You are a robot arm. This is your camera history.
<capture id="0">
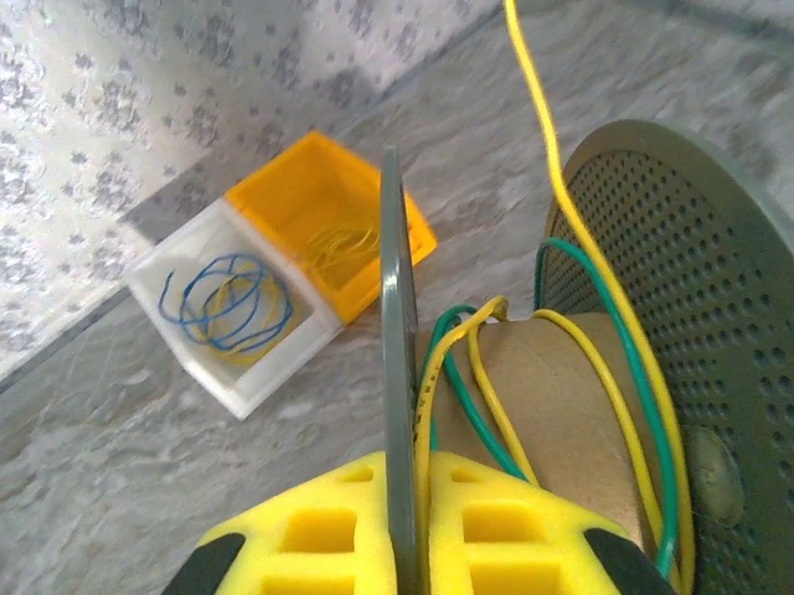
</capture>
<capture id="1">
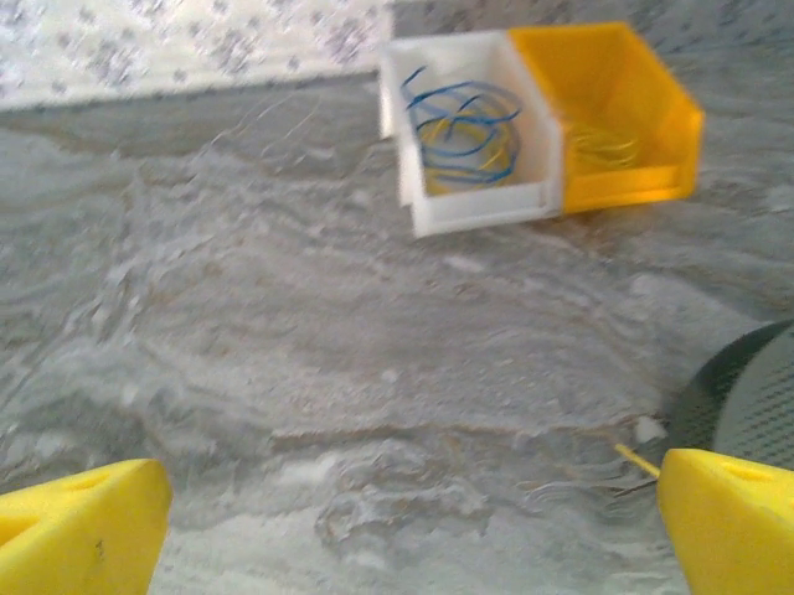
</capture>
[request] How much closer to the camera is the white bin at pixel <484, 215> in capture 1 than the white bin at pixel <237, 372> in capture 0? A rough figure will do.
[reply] 6 cm
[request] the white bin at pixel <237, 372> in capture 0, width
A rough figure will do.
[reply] 12 cm
